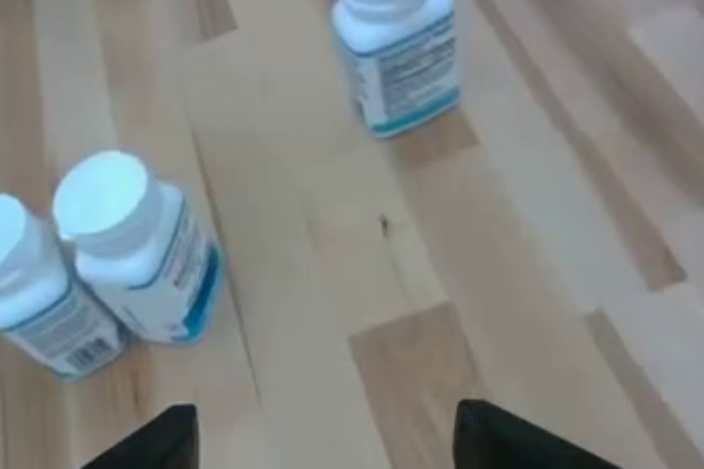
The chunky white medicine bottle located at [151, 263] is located 6.7 inches from the end effector's fingertips.
